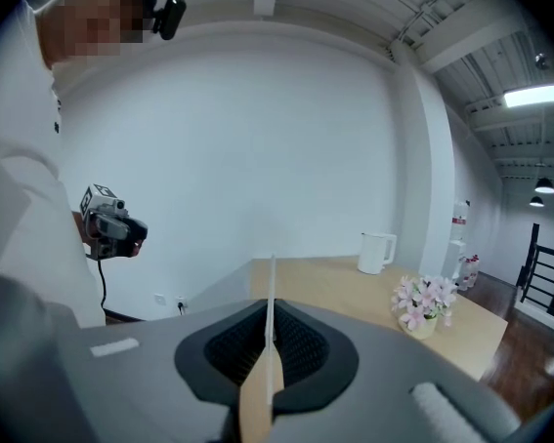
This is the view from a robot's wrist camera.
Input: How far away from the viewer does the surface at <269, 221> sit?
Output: Roughly 96.7 cm from the viewpoint.
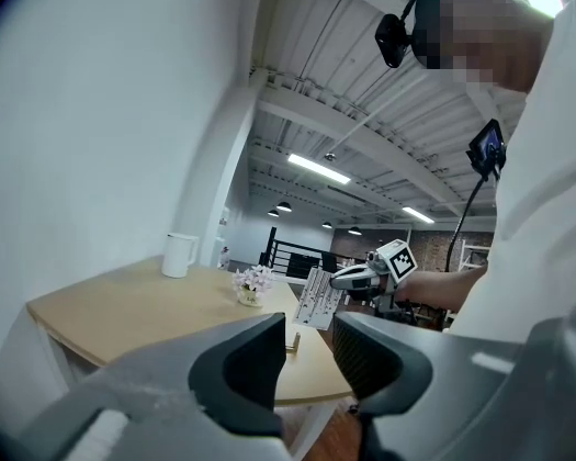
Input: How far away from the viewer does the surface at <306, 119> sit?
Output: Roughly 185.9 cm from the viewpoint.
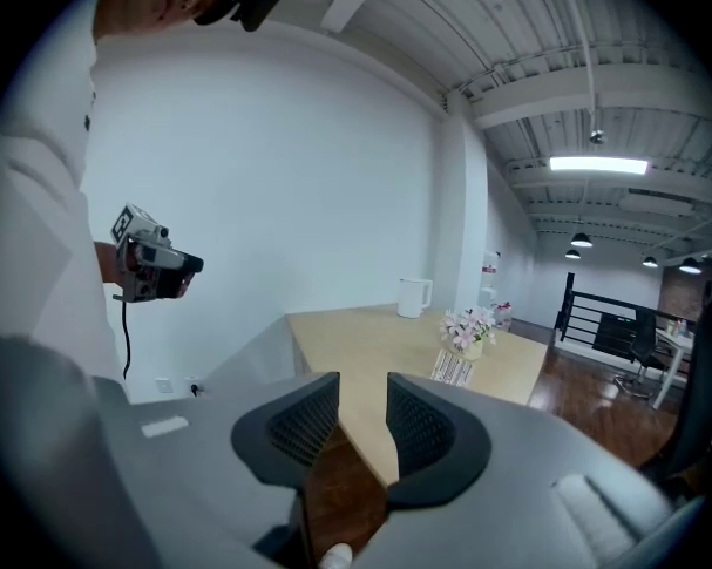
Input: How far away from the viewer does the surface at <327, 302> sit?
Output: Roughly 110.0 cm from the viewpoint.
